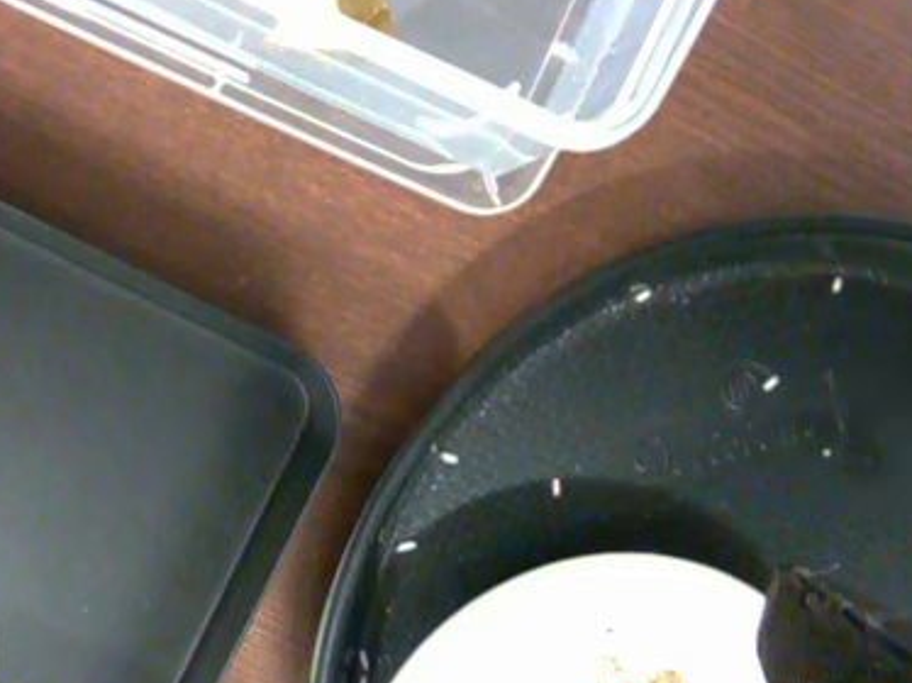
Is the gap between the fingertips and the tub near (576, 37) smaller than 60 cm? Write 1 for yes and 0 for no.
1
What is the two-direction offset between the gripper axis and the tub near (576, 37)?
right 7.2 cm, up 4.2 cm
